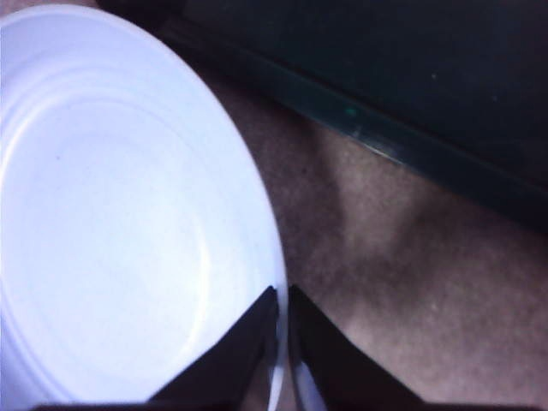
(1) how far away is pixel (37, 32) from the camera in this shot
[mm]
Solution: Around 139 millimeters
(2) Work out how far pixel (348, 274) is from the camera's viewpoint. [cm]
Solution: Around 13.1 centimeters
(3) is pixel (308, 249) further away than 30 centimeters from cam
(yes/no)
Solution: No
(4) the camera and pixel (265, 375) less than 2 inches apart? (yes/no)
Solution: No
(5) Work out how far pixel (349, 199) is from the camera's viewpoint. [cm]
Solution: Around 12.8 centimeters
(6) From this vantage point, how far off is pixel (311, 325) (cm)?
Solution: Around 9.1 centimeters
